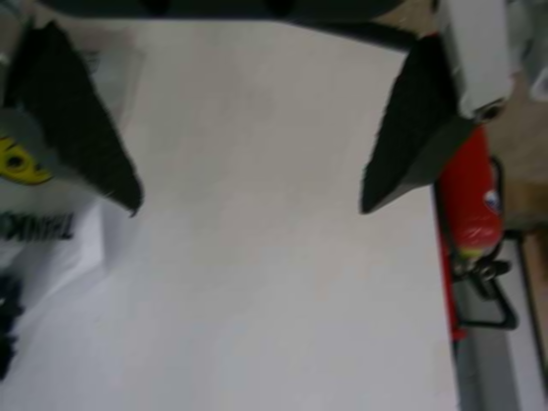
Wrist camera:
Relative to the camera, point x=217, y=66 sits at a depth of 0.575m.
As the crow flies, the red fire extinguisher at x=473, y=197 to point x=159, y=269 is 0.655m.
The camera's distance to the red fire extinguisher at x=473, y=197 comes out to 0.608m.
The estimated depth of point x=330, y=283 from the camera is 0.528m.
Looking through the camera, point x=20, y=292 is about 0.398m away.
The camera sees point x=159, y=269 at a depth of 0.471m.
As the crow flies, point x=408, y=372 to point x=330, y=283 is 0.196m.
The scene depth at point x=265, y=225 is 0.526m.
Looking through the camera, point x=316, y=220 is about 0.550m away.
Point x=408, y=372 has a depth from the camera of 0.524m.
